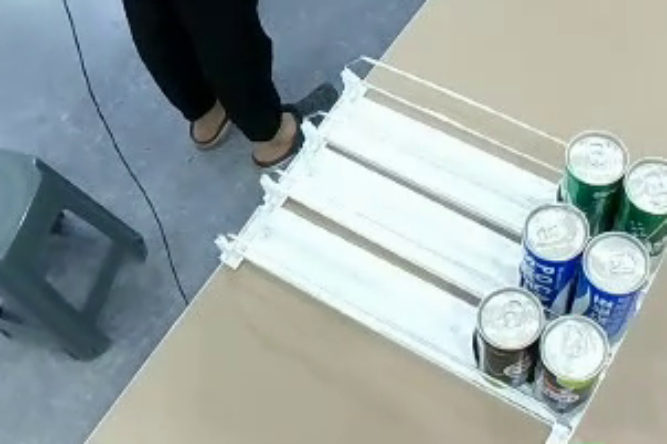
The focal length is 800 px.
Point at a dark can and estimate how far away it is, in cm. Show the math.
Pixel: (509, 312)
Edges: (476, 328), (537, 341)
Span in the image = sqrt((537 - 476)**2 + (341 - 328)**2) = 62 px
Physical span ~ 4.7 cm
Distance from the camera = focal length * physical span / span in the image = 800 * 4.7 / 62 = 60.6 cm
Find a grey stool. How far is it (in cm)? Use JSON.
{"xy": [3, 202], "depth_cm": 147.3}
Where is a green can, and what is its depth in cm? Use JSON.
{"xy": [657, 188], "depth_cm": 59.9}
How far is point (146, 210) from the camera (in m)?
1.913
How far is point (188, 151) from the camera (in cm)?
198.3
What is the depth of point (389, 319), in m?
0.733
